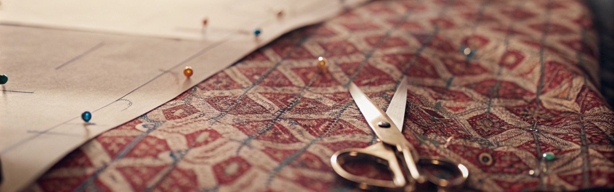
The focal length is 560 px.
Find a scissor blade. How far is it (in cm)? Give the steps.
Location: (398, 104)
Opposite edges: (397, 127), (403, 76)
Apparent size = √((403 - 397)² + (127 - 76)²) = 51 px
Actual size ≈ 2.6 cm
Distance = focal length · actual size / apparent size = 560 · 2.6 / 51 = 28.5 cm
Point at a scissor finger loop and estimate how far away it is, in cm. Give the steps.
Location: (447, 167)
Opposite edges: (417, 164), (467, 178)
Apparent size = √((467 - 417)² + (178 - 164)²) = 52 px
Actual size ≈ 2.1 cm
Distance = focal length · actual size / apparent size = 560 · 2.1 / 52 = 22.6 cm
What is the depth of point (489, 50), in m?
0.38
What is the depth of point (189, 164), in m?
0.23
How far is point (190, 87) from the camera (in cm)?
29.9
